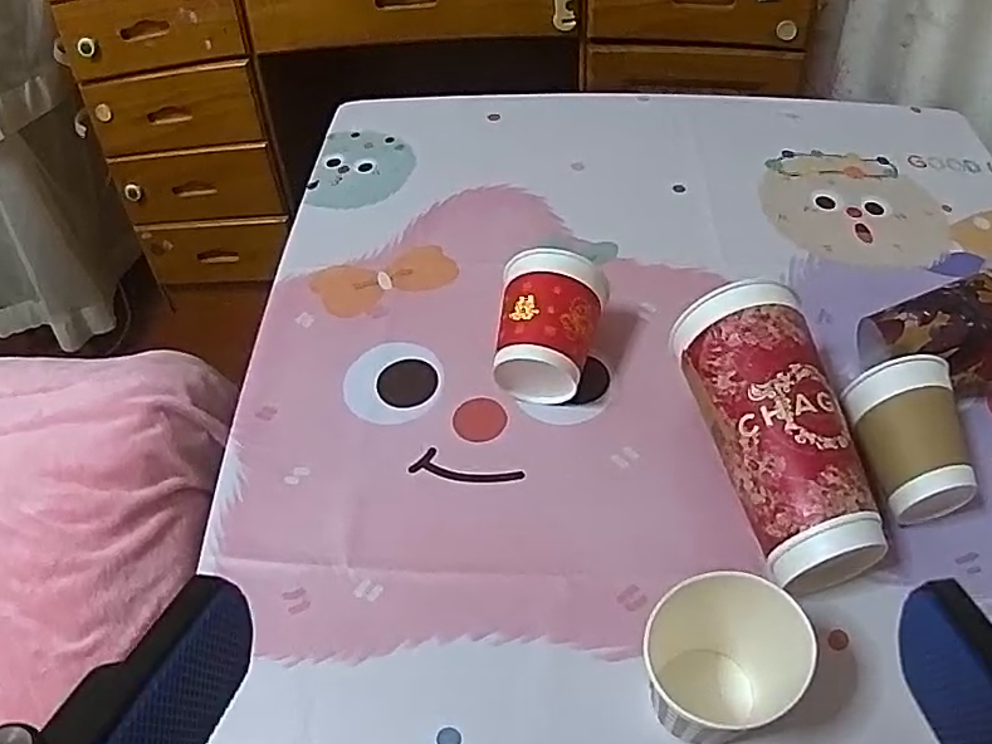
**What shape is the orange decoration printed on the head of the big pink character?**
A bow

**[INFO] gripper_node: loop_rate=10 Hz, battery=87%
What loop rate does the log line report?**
10 Hz

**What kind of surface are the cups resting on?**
They are on a table covered with a cartoon-print cloth.

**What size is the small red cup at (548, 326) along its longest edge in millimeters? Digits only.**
120

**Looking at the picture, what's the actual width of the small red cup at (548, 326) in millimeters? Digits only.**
71

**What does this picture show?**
Several paper cups, some upright and some lying down or tilted, sit on a table with a cartoon-character cover, with wooden drawers behind it and a pink fabric-covered item to the left.

